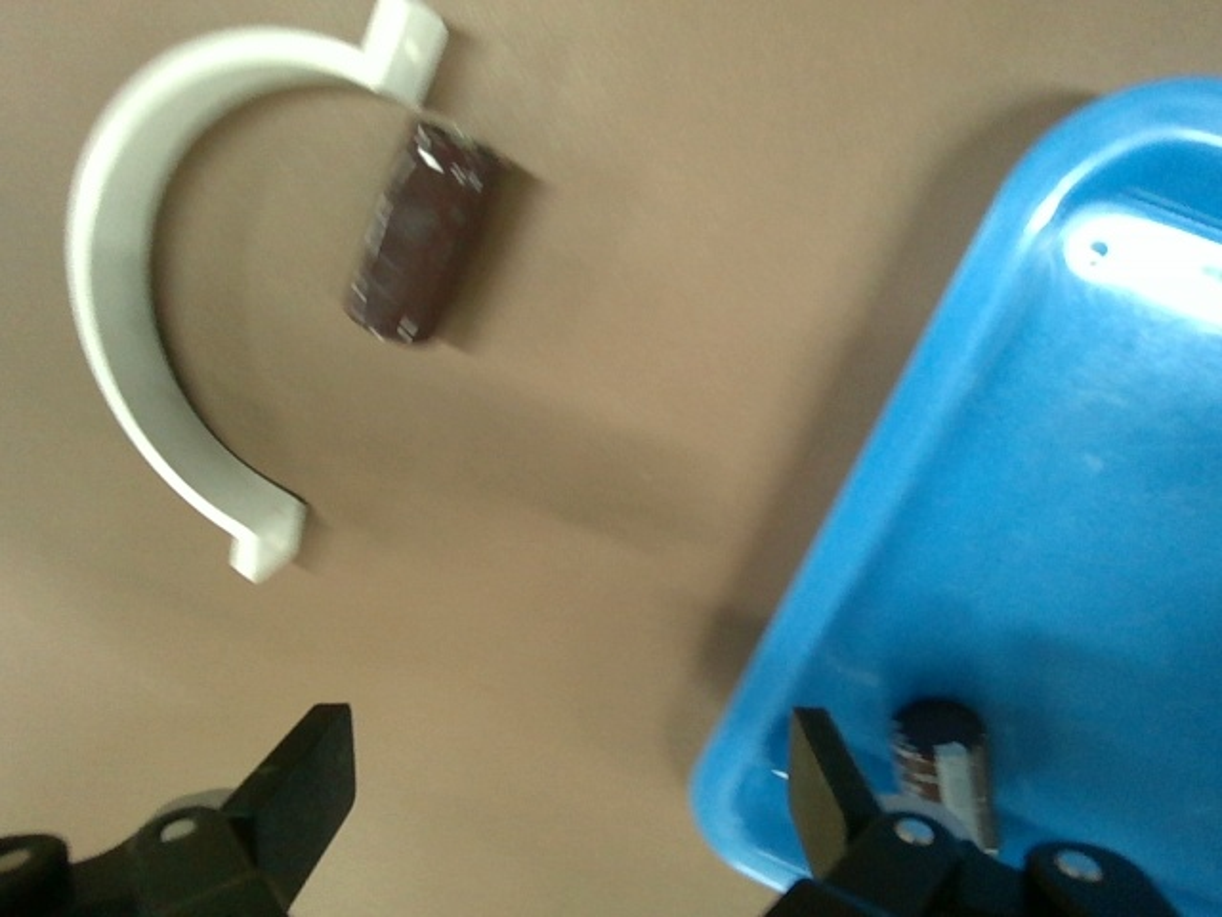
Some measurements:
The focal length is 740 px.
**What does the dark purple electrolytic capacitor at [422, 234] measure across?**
2.8 cm

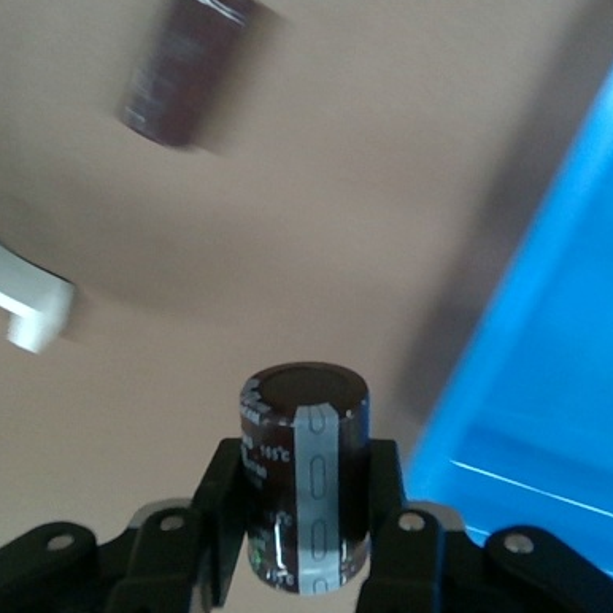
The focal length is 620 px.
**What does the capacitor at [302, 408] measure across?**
2.7 cm

